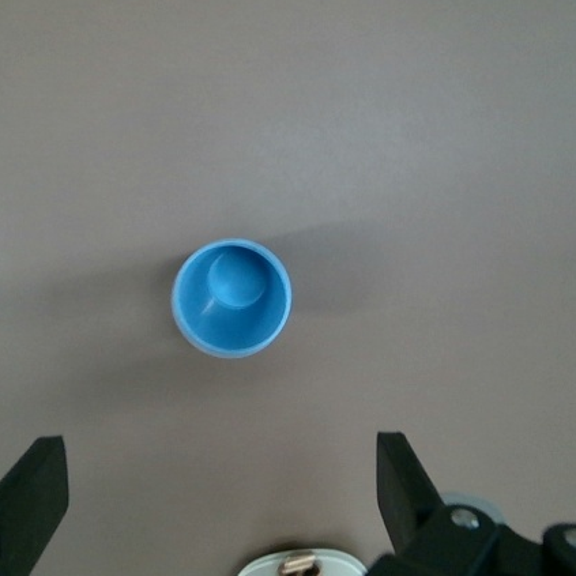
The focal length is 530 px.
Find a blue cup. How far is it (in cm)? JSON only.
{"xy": [233, 293], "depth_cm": 46.4}
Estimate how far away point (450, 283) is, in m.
0.467
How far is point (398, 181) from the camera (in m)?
0.459
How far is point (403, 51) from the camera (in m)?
0.448
